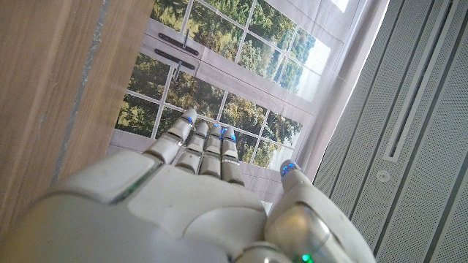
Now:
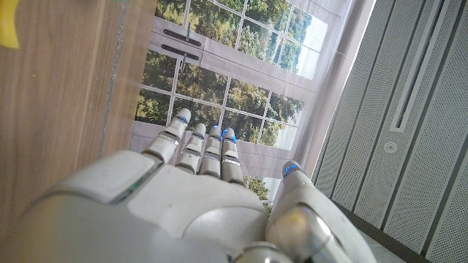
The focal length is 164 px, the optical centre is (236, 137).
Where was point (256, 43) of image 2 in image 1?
[257, 59]
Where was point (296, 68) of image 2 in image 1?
[296, 88]
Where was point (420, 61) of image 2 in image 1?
[414, 94]
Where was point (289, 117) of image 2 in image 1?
[286, 138]
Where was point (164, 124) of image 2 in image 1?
[148, 135]
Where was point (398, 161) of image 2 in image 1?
[390, 191]
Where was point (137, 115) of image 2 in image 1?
[119, 122]
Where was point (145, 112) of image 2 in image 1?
[128, 121]
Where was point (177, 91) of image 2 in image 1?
[167, 101]
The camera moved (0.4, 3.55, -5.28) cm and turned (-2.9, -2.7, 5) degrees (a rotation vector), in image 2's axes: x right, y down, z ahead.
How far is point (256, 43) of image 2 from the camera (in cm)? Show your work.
In image 1: (257, 59)
Lens distortion: small, but non-square pixels can throw off triangulation
Depth by eye ≈ 66.3 cm
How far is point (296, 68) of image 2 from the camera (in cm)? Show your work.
In image 1: (296, 88)
Lens distortion: small, but non-square pixels can throw off triangulation
Depth by eye ≈ 74.2 cm
